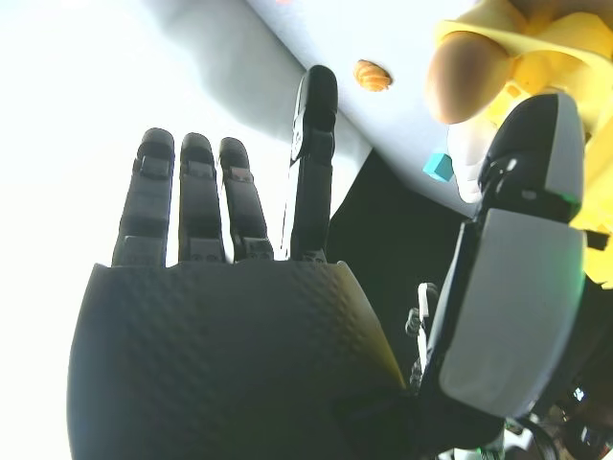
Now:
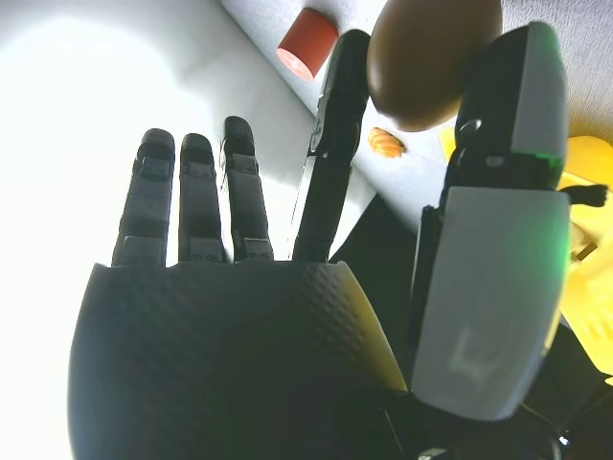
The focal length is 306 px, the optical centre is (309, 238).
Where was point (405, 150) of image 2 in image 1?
[391, 81]
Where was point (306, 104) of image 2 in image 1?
[289, 49]
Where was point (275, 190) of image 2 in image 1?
[270, 145]
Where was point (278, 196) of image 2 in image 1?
[273, 152]
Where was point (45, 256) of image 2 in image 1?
[53, 214]
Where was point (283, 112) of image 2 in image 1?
[268, 61]
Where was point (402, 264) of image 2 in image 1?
[403, 220]
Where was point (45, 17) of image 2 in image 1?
out of view
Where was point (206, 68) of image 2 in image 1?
[187, 15]
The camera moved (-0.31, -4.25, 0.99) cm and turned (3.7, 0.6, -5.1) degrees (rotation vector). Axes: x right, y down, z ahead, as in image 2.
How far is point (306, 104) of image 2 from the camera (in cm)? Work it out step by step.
In image 1: (289, 49)
Lens distortion: small
Corrected for the turn = (289, 49) rotated by (-3.7, -0.6, 5.1) degrees = (302, 74)
Shift in y = 74 - 104 = -30 px
Pixels from centre = 74 - 238 = -164 px
Depth = (focal length * move down - pixels from centre * move ahead) / shift = (306 * (-4.25) - (-164) * 0.99) / (-30) = (-1300.5 - (-162.36)) / (-30) = -1138.14 / (-30) = 37.9 cm
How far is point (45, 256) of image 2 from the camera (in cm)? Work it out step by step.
In image 1: (53, 214)
Lens distortion: too large to triangulate
Depth by eye ~ 26.3 cm
